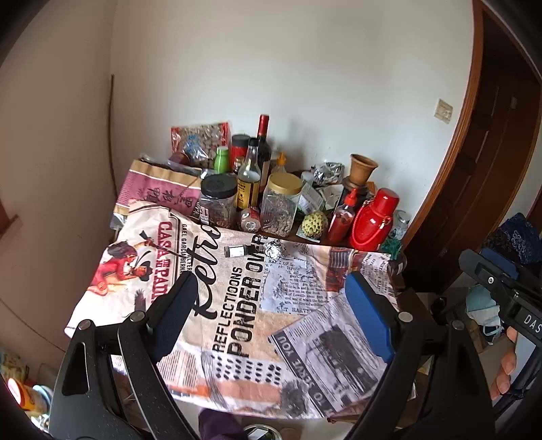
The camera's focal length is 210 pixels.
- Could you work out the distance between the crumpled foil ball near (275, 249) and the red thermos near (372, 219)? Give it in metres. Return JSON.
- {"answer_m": 0.264}
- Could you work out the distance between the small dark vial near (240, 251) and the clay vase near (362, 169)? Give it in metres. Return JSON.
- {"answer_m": 0.392}
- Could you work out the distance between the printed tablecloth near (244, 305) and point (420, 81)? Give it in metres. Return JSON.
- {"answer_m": 0.931}
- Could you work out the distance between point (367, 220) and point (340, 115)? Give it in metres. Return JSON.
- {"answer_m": 0.403}
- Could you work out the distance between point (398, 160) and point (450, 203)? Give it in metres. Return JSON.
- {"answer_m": 1.109}
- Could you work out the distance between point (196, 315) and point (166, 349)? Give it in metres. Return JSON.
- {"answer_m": 0.351}
